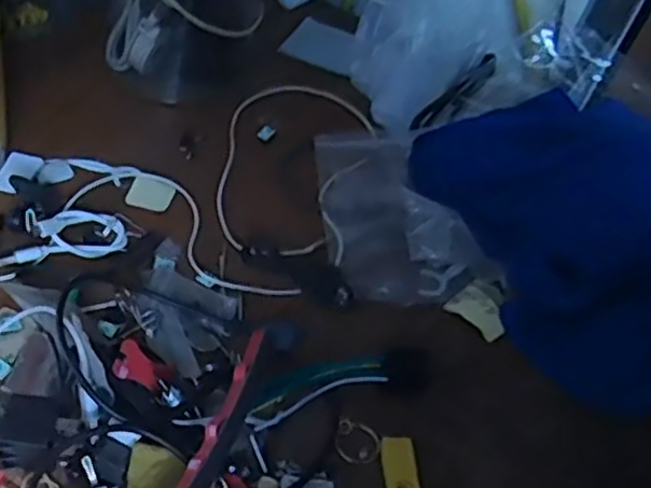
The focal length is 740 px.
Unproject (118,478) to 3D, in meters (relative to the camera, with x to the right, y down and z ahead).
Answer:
(-0.103, 0.118, 0.349)

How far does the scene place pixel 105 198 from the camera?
50.3 cm

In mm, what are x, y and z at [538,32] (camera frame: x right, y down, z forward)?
(158, -159, 635)

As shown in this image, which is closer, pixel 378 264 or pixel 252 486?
pixel 252 486

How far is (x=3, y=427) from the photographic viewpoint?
0.341 meters

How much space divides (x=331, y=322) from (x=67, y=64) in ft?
1.024

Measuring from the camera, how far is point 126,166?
52.5 centimetres

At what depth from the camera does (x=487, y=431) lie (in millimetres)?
429

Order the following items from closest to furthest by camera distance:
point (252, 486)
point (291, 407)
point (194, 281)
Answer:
point (252, 486), point (291, 407), point (194, 281)

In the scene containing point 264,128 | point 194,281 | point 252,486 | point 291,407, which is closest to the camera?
point 252,486

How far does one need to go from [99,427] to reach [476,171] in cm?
30.8

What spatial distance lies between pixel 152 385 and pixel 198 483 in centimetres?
7.3

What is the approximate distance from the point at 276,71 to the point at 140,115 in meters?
0.130

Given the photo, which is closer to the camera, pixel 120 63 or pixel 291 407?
pixel 291 407

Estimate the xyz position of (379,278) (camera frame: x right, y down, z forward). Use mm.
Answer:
(33, 24, 496)

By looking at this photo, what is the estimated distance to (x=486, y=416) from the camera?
435 millimetres

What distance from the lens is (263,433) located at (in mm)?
392

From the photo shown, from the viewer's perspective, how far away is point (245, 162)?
0.559m

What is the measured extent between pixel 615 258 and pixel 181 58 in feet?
1.168

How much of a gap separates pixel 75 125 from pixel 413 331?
289 mm

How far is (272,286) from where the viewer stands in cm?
47.3

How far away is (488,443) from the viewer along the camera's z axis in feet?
1.390

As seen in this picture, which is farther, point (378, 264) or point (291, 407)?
point (378, 264)
